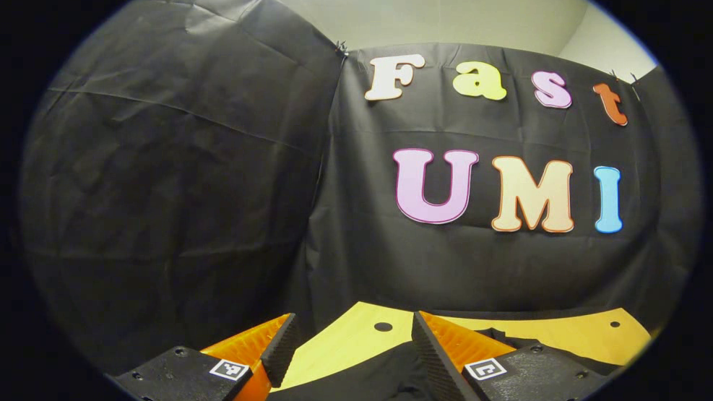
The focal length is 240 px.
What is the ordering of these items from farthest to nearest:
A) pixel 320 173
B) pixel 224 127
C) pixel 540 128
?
1. pixel 320 173
2. pixel 540 128
3. pixel 224 127

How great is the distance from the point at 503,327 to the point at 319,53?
1446 millimetres

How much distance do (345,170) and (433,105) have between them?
48.7 cm

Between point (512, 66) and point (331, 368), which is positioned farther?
point (512, 66)

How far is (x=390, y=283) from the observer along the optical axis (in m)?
0.80

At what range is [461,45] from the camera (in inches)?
31.32

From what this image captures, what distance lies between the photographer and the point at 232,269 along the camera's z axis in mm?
546

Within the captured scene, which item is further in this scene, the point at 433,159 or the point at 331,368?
the point at 433,159

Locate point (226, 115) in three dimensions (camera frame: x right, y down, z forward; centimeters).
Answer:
(-35.6, -26.4, 51.4)

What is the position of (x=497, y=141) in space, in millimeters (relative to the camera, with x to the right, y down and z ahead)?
(514, -249, 699)

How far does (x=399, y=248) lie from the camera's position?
80.0cm

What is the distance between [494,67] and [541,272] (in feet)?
3.21

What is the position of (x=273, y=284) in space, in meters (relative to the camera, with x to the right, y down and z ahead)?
(-0.289, 0.329, 0.708)

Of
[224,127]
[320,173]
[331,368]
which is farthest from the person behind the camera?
[320,173]

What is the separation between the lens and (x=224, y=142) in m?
0.52

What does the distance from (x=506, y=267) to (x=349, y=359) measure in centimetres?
59.4

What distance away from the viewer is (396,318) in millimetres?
571

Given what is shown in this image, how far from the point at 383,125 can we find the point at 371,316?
32.21 inches

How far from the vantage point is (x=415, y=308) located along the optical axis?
29.02 inches

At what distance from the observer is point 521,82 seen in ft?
2.18

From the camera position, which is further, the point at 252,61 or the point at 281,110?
the point at 281,110

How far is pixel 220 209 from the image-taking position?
0.52 metres

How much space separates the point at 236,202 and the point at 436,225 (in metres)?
0.64
